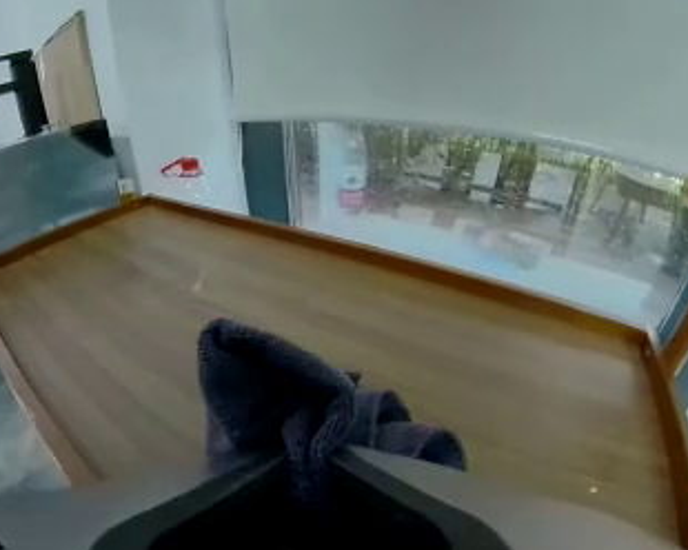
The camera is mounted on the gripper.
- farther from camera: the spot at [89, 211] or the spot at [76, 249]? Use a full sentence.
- Of the spot at [89, 211] and the spot at [76, 249], the one with the larger depth is the spot at [89, 211].
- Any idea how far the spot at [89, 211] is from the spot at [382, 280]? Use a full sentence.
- The estimated distance from the spot at [382, 280] to the spot at [89, 211] is 469 millimetres.
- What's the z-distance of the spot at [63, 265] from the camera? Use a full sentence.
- From the lens, the spot at [63, 265] is about 305 millimetres away.
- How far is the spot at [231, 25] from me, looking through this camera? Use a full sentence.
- The z-distance from the camera to the spot at [231, 25] is 519 millimetres.
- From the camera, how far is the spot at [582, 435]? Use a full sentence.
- From the lens, the spot at [582, 435] is about 162 millimetres away.
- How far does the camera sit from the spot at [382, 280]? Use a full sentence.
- The range from the camera to the spot at [382, 280] is 300 millimetres.
